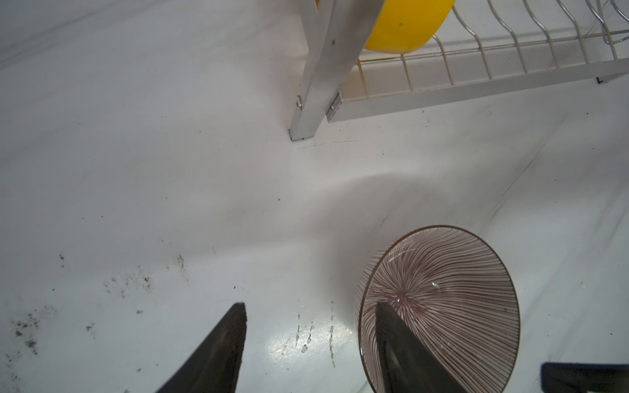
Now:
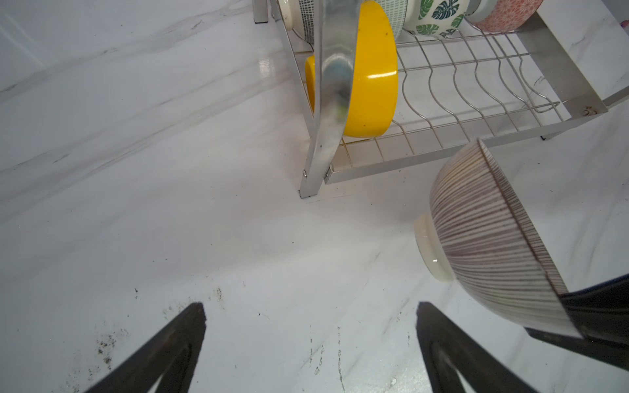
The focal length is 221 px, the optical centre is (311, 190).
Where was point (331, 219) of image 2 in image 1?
[330, 171]
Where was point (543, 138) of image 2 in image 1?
[599, 80]
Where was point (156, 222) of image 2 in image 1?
[80, 164]
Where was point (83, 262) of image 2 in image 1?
out of view
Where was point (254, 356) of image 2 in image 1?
hidden
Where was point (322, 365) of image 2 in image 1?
[311, 342]
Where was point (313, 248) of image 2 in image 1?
[305, 207]
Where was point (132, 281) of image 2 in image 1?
[54, 246]
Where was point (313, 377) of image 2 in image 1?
[300, 355]
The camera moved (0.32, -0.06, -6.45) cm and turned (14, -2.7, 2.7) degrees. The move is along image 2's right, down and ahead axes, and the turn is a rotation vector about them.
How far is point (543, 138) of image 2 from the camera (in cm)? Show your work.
Same point in image 1: (599, 80)
Lens distortion: small, but non-square pixels can throw off triangulation
Estimated depth ≈ 33.2 cm
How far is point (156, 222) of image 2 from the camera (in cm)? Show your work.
Same point in image 1: (80, 164)
Lens distortion: small
Corrected for the turn = (80, 164) rotated by (-14, 2.7, -2.7) degrees = (100, 229)
Shift in x = 100 - 156 = -56 px
Pixels from centre = 100 - 311 = -211 px
Depth = (focal length * move right - pixels from centre * move ahead) / shift = (221 * 0.32 - (-211) * (-6.45)) / (-56) = (70.72 - 1360.95) / (-56) = -1290.23 / (-56) = 23.0 cm
